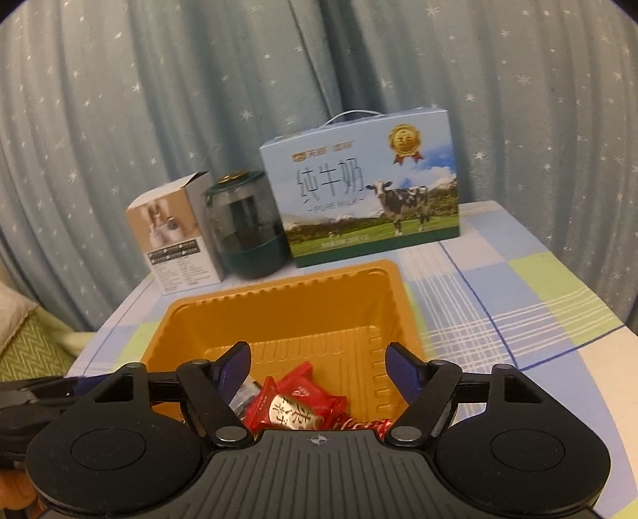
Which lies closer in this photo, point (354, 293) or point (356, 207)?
point (354, 293)

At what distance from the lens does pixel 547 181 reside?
1.747ft

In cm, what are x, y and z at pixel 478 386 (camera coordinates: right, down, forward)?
(5.0, 3.4, 7.8)

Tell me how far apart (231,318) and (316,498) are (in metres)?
0.309

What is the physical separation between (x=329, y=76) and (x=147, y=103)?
0.425 m

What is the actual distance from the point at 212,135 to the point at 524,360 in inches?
27.24

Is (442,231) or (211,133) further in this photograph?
(211,133)

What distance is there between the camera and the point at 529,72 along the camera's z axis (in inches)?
15.94

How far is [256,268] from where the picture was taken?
0.472 metres

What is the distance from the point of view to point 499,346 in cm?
25.1

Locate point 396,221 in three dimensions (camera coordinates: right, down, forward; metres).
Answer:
(0.117, -0.082, 0.433)

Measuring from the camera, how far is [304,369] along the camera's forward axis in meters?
0.269

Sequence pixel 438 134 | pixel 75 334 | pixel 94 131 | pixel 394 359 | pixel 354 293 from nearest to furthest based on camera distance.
pixel 394 359 < pixel 354 293 < pixel 438 134 < pixel 94 131 < pixel 75 334

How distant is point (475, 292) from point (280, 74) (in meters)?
0.480

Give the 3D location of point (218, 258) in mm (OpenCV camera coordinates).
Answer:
(-175, -32, 507)

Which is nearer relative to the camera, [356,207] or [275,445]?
[275,445]

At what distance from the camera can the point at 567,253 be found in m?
0.717

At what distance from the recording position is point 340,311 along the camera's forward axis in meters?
0.316

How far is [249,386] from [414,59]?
627mm

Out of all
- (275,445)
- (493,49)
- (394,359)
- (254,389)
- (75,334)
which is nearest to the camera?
(275,445)

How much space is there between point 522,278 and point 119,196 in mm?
896

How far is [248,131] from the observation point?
62.3 cm

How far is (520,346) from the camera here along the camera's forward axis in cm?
24.1
